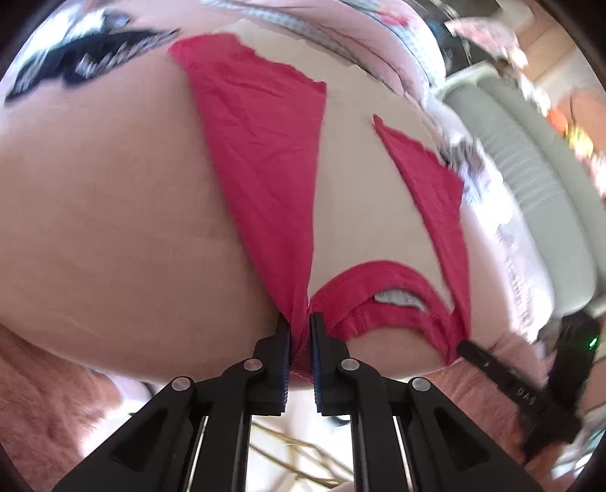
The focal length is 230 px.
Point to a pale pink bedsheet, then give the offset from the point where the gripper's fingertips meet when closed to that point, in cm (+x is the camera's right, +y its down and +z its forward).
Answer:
[114,212], offset (-11.0, -6.0, -2.7)

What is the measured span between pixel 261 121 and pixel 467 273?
0.306 metres

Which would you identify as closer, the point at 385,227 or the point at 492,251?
the point at 385,227

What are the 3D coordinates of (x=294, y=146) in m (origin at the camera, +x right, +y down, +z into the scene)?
(-0.006, -0.097, 0.191)

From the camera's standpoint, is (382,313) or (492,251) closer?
(382,313)

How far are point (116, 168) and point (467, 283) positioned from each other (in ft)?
1.232

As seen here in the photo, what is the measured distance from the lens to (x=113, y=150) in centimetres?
11.4

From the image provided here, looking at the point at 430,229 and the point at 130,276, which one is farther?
the point at 430,229

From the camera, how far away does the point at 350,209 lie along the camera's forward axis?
19.9 centimetres

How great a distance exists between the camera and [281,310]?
121 mm

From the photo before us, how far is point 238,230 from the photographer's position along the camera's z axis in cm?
14.1

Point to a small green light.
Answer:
[593,343]

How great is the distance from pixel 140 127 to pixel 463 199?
564mm

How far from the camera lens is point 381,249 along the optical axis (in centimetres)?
19.5

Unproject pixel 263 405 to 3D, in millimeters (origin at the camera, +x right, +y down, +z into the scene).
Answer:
(-13, 50, 66)

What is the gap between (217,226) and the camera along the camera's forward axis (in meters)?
0.134

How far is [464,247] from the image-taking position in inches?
11.18

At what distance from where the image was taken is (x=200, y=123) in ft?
0.534

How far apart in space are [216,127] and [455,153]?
1.824ft
